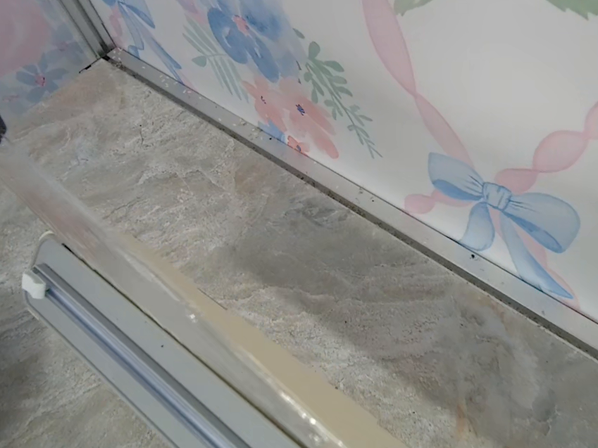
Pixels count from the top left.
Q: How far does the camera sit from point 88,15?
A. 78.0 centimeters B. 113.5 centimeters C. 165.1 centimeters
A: A
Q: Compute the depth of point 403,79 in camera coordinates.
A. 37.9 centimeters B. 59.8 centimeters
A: A
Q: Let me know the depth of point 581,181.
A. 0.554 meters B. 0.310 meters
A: B
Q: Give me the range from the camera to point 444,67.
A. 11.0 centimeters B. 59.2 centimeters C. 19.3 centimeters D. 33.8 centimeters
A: D
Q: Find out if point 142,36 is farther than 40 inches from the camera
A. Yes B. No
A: B
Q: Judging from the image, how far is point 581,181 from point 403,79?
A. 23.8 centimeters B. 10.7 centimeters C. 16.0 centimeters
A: C
